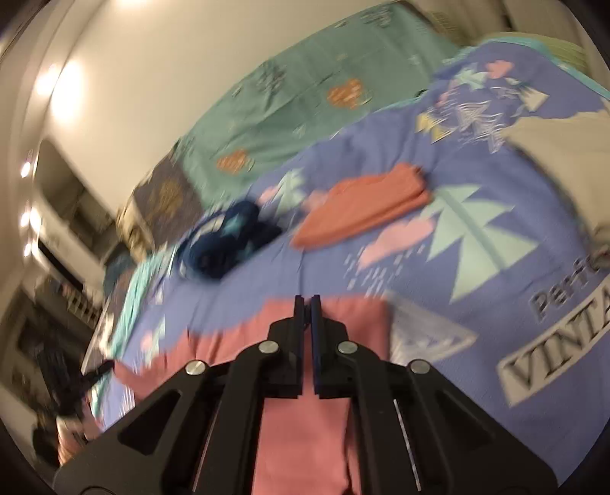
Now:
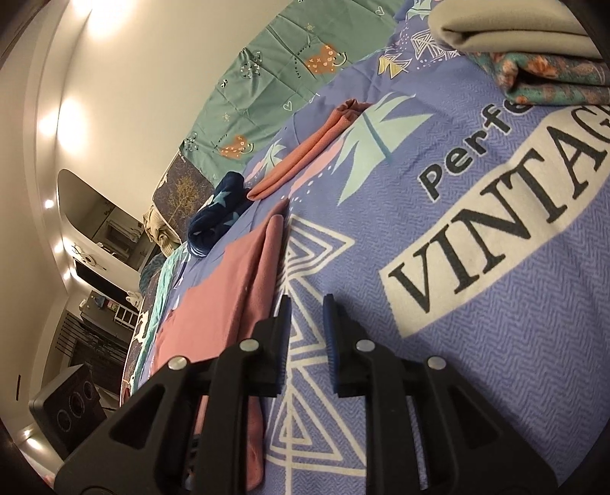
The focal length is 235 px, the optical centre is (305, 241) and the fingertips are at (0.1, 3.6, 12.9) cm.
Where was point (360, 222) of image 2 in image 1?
[481, 322]
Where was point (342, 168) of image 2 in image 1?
[444, 258]
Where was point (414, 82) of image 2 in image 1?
[495, 182]
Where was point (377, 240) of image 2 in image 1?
[497, 340]
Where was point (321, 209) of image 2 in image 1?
[432, 298]
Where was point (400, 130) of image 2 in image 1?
[512, 248]
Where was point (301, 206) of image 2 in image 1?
[399, 284]
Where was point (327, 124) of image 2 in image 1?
[407, 192]
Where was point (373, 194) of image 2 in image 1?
[493, 302]
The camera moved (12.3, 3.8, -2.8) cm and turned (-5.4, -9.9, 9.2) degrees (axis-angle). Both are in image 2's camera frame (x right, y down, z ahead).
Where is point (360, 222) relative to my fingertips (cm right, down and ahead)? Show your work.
Same point in image 1: (481, 322)
Lens distortion: too large to triangulate
Estimated depth ~ 13.3 cm
Right of the camera = (x - centre x) * depth / focal length = (360 - 305) * 13.3 / 235 = 3.1 cm
Down from the camera = (y - centre y) * depth / focal length = (222 - 241) * 13.3 / 235 = -1.1 cm
From the fingertips = (right, down, depth) - fingertips = (3.1, -1.1, 13.3) - (0.1, 3.6, 12.9) = (3.0, -4.7, 0.4) cm
Is that point where the fingertips would close? no
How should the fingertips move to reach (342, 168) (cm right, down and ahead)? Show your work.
Same point in image 1: (444, 258)
Lens distortion: too large to triangulate
Estimated depth ~ 18.5 cm
Right of the camera ~ 3.0 cm
Down from the camera ~ -6.1 cm
From the fingertips = (right, down, depth) - fingertips = (3.0, -6.1, 18.5) - (0.1, 3.6, 12.9) = (2.9, -9.7, 5.6) cm
Is that point where the fingertips would close? no
